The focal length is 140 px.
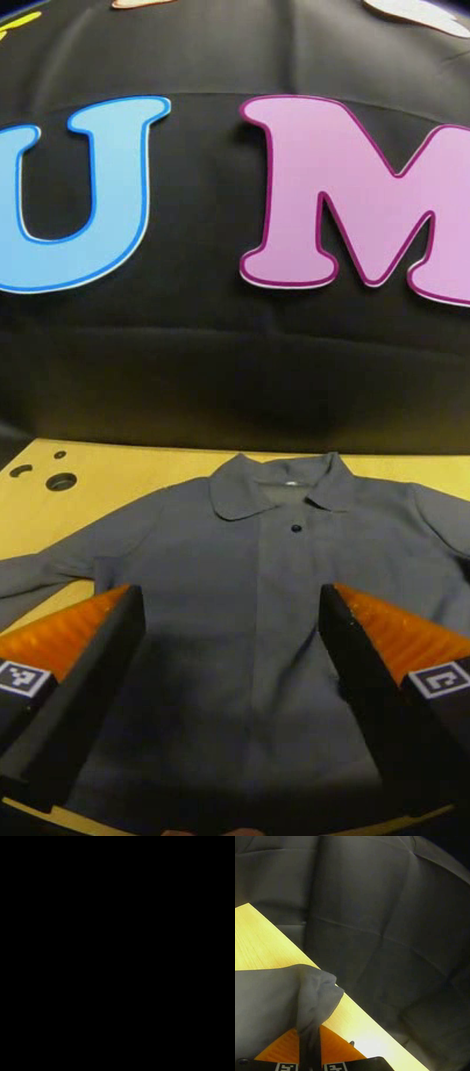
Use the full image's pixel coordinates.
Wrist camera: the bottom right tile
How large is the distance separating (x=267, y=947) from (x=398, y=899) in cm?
39.5

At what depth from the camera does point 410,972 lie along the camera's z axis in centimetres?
50.7

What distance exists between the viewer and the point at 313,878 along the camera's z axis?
40.8cm

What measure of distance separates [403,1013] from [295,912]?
75.1 centimetres

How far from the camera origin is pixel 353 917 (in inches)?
17.69

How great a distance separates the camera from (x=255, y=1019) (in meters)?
0.107

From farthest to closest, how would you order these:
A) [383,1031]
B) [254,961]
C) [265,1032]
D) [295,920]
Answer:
[295,920], [254,961], [383,1031], [265,1032]

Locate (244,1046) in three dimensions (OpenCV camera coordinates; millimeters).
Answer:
(-106, 115, 77)

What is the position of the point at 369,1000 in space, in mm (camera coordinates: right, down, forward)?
(95, 252, 633)

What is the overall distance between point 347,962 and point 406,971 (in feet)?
0.797

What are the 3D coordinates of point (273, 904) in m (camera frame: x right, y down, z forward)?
(-0.265, -0.212, 0.404)

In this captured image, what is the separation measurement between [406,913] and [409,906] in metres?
0.030

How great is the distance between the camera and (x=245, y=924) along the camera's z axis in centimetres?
26.0

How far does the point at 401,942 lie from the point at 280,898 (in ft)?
1.493

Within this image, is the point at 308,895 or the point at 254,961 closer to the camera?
the point at 254,961

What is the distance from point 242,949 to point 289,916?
1.031 ft

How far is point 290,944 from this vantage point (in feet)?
0.789

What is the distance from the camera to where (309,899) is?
18.22 inches

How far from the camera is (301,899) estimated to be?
0.454 meters

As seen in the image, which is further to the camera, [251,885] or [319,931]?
[319,931]

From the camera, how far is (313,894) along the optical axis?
44.4 centimetres

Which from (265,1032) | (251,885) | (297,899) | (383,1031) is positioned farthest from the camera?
(297,899)

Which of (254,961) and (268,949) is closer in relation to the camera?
(254,961)
